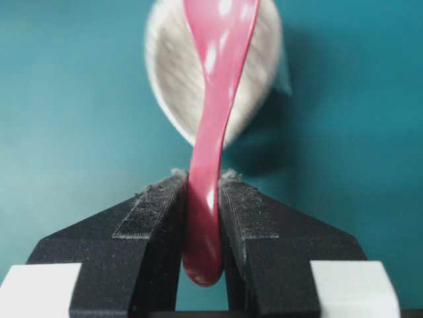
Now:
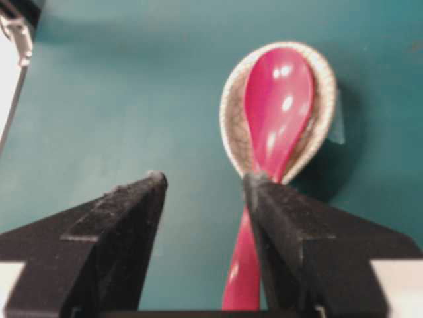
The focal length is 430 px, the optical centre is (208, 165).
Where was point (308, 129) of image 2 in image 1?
[253, 76]
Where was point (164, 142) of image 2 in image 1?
[78, 100]
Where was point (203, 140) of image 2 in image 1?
[127, 95]
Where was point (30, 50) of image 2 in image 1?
out of view
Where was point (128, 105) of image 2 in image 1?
[31, 57]
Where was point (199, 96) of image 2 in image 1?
[119, 45]
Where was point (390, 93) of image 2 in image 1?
[338, 37]
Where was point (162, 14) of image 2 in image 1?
out of view
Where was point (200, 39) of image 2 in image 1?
out of view
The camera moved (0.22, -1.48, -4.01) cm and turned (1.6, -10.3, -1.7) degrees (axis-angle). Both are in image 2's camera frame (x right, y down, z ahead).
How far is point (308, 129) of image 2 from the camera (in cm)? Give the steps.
Match in image 1: (253, 76)
Lens distortion: small
Without the rotation = (253, 76) rotated by (-1.6, 10.3, 1.7) degrees = (336, 88)
Disparity in y = 88 - 129 = -41 px
Pixels from centre = 88 - 165 = -77 px
Depth = (focal length × move down - pixels from centre × move ahead) / disparity = (430 × (-1.48) - (-77) × (-4.01)) / (-41) = (-636.4 - 308.77) / (-41) = -945.17 / (-41) = 23.1 cm
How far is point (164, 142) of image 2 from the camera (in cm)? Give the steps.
Match in image 1: (78, 100)
Lens distortion: small
Without the rotation = (78, 100) rotated by (-1.6, 10.3, 1.7) degrees = (161, 112)
Disparity in y = 112 - 142 = -30 px
Pixels from centre = 112 - 165 = -53 px
Depth = (focal length × move down - pixels from centre × move ahead) / disparity = (430 × (-1.48) - (-53) × (-4.01)) / (-30) = (-636.4 - 212.53) / (-30) = -848.93 / (-30) = 28.3 cm
